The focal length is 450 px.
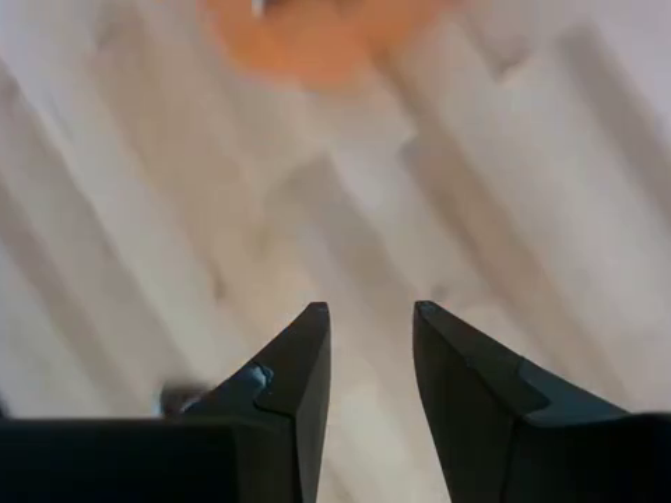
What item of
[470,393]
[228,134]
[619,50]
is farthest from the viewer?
[228,134]

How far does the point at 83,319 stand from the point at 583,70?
0.303 meters

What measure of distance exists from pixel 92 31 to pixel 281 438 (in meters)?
0.284

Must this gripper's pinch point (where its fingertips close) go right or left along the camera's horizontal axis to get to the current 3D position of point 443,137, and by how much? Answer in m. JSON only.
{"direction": "right", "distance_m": 0.040}

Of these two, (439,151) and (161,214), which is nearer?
(439,151)

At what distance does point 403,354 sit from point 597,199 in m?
0.118

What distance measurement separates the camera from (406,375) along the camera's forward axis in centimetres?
23.6

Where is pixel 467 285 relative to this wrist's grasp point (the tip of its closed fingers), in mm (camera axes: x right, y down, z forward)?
(53, -1, 114)

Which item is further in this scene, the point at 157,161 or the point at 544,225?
the point at 157,161

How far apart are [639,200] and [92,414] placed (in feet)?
1.072

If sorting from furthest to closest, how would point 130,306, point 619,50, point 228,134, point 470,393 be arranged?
point 130,306 → point 228,134 → point 619,50 → point 470,393

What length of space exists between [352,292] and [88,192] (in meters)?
0.167

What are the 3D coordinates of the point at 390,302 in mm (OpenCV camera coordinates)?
(28, 26, 233)

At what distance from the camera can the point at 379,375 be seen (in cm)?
23.9

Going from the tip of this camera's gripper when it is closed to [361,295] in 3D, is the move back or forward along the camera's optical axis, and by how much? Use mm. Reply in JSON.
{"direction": "forward", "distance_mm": 127}

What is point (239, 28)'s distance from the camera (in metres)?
0.234

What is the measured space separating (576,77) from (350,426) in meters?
0.205

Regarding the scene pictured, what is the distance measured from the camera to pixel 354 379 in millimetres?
243

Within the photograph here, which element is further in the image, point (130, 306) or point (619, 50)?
point (130, 306)

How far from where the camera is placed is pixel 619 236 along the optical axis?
204 mm

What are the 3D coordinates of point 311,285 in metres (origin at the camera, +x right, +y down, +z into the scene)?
(-0.013, 0.018, 0.242)

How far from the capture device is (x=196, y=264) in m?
0.257

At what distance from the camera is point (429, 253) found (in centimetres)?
22.5

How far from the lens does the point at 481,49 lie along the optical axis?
208mm

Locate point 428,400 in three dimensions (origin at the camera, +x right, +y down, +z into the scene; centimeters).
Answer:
(1.9, 3.1, 9.4)

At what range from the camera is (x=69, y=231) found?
0.274m

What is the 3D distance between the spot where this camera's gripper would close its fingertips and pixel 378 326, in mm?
129
